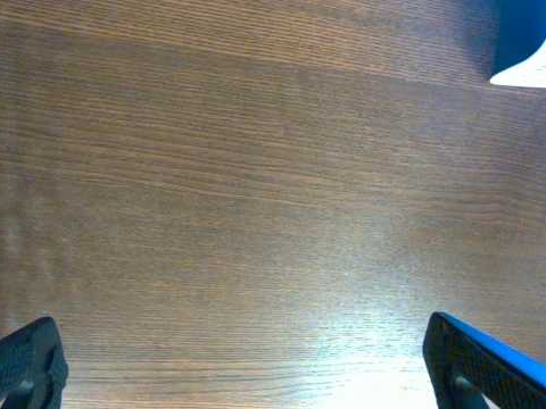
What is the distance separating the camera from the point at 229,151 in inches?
11.01

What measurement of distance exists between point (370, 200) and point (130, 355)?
232 mm

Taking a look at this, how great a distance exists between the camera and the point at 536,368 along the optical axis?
7.2 centimetres

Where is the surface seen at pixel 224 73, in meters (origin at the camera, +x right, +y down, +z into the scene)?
(-0.036, -0.097, 0.270)

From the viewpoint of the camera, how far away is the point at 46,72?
248mm

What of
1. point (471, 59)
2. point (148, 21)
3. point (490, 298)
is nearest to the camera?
point (148, 21)

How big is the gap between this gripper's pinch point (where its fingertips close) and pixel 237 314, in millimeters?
215

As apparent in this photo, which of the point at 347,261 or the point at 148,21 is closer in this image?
the point at 148,21

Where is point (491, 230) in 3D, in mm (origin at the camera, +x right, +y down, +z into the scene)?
(188, 22, 331)

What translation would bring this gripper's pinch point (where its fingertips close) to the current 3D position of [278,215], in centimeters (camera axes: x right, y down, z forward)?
(1.1, -2.5, 20.0)

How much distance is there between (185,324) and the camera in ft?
0.967

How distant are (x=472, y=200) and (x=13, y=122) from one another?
0.365 m

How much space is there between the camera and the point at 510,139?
321mm

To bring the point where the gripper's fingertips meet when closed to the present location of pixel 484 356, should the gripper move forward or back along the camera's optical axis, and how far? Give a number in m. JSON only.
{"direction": "back", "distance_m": 0.019}

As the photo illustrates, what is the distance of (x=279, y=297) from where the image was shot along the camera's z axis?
0.305 metres

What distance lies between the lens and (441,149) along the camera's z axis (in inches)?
12.25

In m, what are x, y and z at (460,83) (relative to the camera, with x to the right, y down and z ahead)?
(0.149, -0.097, 0.305)

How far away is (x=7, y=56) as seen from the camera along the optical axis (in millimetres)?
241

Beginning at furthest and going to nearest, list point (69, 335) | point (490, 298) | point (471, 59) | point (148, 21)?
1. point (490, 298)
2. point (471, 59)
3. point (69, 335)
4. point (148, 21)

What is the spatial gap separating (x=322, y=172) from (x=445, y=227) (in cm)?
11.9

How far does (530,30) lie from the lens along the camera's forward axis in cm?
27.0

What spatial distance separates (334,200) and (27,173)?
233 mm

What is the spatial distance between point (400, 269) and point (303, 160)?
127mm

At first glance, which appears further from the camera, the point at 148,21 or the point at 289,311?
the point at 289,311

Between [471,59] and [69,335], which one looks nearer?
[69,335]

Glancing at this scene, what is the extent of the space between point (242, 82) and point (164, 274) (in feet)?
0.523

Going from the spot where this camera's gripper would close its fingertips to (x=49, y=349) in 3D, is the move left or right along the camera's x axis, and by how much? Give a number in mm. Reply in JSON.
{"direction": "left", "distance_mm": 47}
